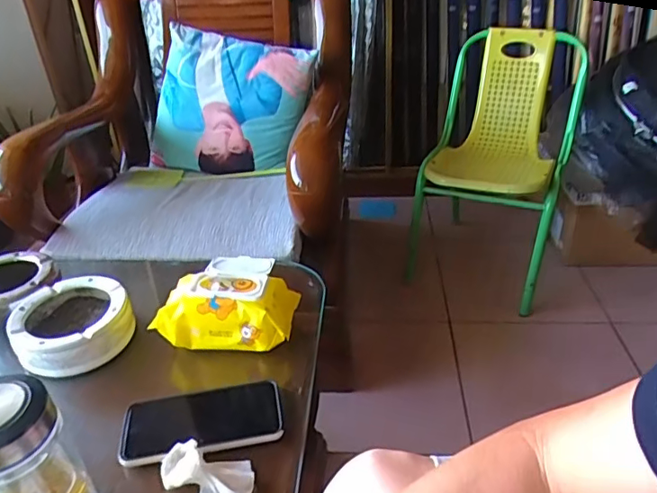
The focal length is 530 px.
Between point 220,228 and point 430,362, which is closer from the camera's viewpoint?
point 220,228

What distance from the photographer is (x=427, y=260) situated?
1528 millimetres

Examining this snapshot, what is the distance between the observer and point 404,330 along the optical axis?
1.326m

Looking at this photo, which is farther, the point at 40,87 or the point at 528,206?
the point at 40,87

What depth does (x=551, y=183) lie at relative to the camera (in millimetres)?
1275

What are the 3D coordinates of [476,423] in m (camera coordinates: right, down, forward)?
(0.399, 0.476, 1.426)

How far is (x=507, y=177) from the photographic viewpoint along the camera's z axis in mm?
1274

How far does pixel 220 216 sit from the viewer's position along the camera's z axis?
1.135 meters

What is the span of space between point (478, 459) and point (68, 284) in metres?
0.602

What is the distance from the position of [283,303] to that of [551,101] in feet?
3.880

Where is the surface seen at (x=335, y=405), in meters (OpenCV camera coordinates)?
(0.015, 0.341, 1.138)

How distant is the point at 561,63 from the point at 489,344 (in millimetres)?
802

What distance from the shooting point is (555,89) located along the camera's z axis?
1506 mm

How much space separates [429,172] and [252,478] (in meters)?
0.937

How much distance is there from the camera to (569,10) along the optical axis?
1539 millimetres

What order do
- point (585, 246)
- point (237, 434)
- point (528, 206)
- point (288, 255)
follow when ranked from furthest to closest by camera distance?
1. point (585, 246)
2. point (528, 206)
3. point (288, 255)
4. point (237, 434)

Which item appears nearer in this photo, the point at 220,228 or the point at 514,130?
the point at 220,228

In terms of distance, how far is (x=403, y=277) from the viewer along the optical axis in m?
1.537

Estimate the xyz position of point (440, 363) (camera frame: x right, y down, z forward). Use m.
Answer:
(0.286, 0.298, 1.353)

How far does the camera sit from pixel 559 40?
1.403 meters

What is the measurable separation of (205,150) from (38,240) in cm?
44.8

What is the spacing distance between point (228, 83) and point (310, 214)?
1.730 feet

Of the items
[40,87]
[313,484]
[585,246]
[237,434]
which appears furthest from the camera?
[40,87]
